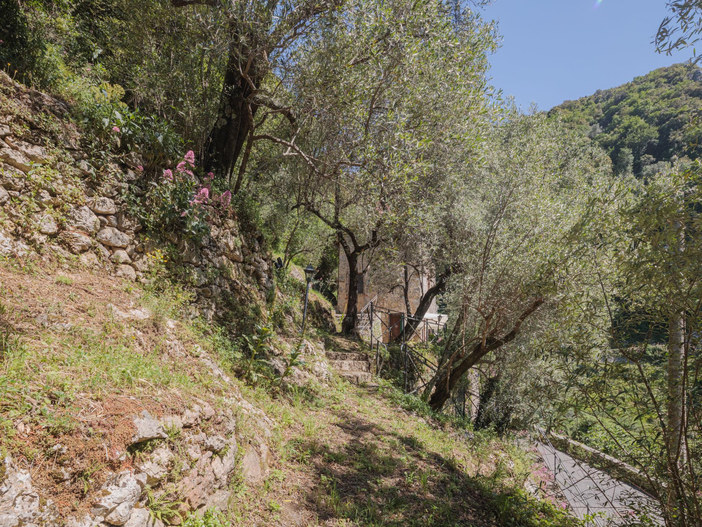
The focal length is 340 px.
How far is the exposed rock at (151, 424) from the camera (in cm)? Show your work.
Endpoints: (133, 436), (167, 436)
Real span ≈ 25.9 cm
Apparent span = 167 − 133 = 34 px
Depth = focal length × real span / apparent span = 340 × 25.9 / 34 = 259.0 cm
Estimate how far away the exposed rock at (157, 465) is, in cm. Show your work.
Endpoints: (169, 450), (138, 481)
Real span ≈ 33.0 cm
Apparent span = √((169 − 138)² + (481 − 450)²) = 44 px
Depth = focal length × real span / apparent span = 340 × 33.0 / 44 = 255.0 cm
